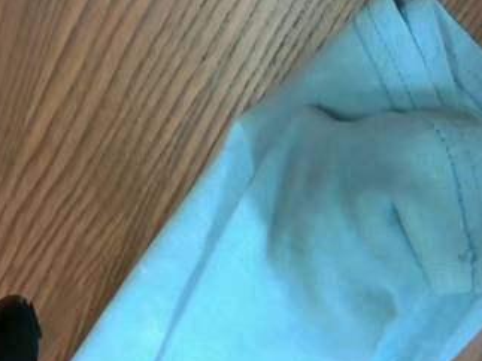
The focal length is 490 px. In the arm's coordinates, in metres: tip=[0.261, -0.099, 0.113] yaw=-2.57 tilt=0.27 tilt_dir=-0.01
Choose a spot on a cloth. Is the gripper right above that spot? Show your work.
Cloth: at (397, 191)
Going straight down, the gripper lands at: (315, 183)
Error right in the image: about 0.027 m
Error up in the image: about 0.002 m
Image right, in the arm's axes = (cos(yaw), sin(yaw)) = (cos(-2.57), sin(-2.57)) = (-0.841, -0.541)
Image up, in the arm's axes = (-sin(yaw), cos(yaw)) = (0.541, -0.841)
Move = error right * image right + error up * image up = 0.027 * (-0.841, -0.541) + 0.002 * (0.541, -0.841) = (-0.022, -0.016) m
New position = tip + move = (0.261, -0.099) + (-0.022, -0.016) = (0.239, -0.115) m
Distance to move = sqrt((-0.022)^2 + (-0.016)^2) = 0.027 m
Lined up (within 0.02 m)? 0.027 >= 0.02, so no
